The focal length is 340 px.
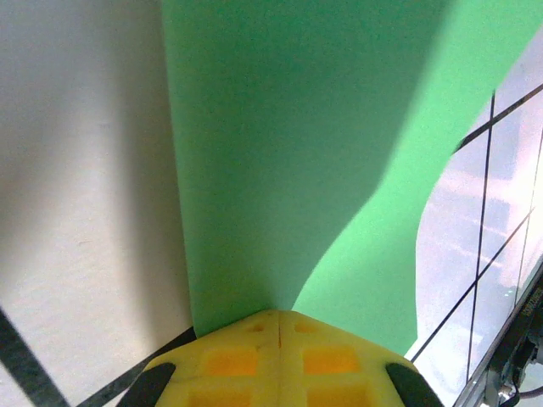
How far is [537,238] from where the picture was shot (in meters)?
0.304

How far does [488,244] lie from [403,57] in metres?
0.162

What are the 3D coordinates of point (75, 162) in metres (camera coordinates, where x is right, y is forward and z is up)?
(-0.032, 0.054, 0.007)

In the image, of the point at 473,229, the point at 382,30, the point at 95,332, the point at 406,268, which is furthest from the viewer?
the point at 473,229

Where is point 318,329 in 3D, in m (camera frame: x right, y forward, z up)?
(0.011, 0.078, -0.029)

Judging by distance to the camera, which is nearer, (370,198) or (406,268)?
(370,198)

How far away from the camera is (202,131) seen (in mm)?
65

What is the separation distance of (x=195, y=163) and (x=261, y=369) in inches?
1.62

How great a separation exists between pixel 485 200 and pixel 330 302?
0.135m

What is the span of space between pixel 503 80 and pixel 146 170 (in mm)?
180

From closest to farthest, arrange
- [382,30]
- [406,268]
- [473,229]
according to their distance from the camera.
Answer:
[382,30] → [406,268] → [473,229]

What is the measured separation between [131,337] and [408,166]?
0.101 meters

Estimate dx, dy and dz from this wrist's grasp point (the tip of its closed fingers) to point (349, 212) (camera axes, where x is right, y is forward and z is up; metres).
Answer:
(0.022, 0.008, 0.032)

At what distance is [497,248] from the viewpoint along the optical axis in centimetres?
22.5

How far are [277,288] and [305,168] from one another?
0.033 m

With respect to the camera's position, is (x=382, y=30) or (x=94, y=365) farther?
(x=382, y=30)

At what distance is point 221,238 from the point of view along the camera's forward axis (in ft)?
0.243

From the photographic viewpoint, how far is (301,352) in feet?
0.228

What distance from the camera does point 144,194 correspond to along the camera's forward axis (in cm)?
6.3

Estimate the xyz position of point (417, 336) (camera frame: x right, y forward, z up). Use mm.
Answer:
(74, 167, -66)

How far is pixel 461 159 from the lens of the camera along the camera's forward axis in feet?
0.505

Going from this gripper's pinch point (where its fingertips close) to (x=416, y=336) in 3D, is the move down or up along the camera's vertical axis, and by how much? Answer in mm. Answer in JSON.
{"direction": "down", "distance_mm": 31}

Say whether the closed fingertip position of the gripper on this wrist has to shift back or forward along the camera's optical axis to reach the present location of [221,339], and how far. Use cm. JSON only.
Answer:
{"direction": "back", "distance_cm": 2.0}

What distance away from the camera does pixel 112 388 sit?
68mm

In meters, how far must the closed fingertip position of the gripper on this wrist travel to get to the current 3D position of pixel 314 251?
0.024

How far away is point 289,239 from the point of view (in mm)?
88

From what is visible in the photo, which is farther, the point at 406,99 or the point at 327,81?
the point at 406,99
